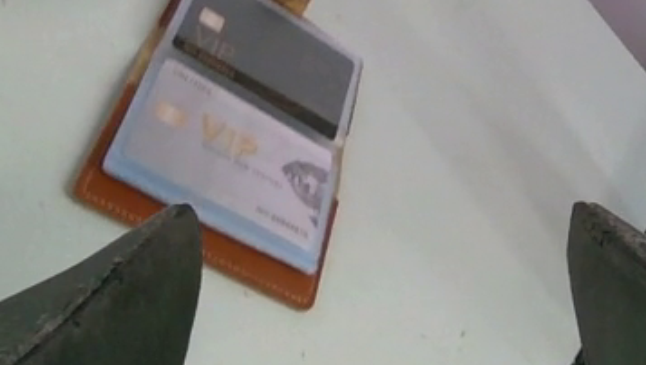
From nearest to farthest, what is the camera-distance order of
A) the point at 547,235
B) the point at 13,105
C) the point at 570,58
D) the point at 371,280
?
1. the point at 13,105
2. the point at 371,280
3. the point at 547,235
4. the point at 570,58

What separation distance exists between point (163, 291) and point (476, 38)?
1.374ft

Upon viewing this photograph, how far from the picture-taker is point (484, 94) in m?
0.48

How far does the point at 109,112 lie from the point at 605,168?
1.146 ft

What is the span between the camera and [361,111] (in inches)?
16.00

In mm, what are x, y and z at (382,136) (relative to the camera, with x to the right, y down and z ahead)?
(32, -25, 405)

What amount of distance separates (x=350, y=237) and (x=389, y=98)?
0.10 metres

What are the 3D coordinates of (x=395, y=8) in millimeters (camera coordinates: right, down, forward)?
(45, -108, 472)

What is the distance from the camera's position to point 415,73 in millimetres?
451

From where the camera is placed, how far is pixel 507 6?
1.831ft

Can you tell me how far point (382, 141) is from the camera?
1.323 feet

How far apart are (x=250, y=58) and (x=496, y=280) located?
0.17 m

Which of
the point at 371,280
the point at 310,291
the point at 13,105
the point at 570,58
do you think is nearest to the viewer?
the point at 13,105

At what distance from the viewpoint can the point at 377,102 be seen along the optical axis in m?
0.42

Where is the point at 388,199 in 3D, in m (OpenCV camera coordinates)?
(0.033, 0.008, 0.385)

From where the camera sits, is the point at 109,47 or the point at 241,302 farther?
the point at 109,47

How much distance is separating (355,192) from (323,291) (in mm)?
60

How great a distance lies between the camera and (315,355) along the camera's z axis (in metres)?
0.32

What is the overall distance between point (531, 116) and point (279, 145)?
22.4 centimetres

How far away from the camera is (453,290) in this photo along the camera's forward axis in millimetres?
380

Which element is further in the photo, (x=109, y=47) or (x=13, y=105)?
(x=109, y=47)

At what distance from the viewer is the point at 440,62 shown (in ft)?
1.55
